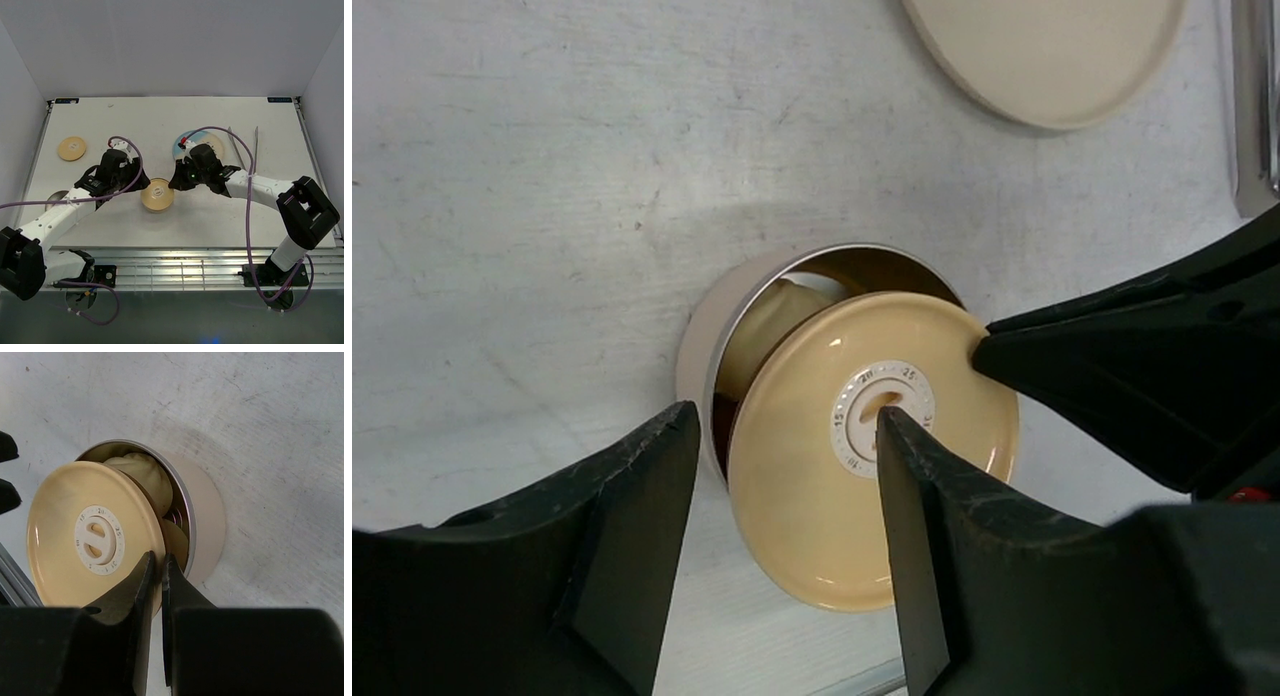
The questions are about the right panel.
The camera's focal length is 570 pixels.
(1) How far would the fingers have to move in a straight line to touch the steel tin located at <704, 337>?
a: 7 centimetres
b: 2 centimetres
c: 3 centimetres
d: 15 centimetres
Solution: a: 7 centimetres
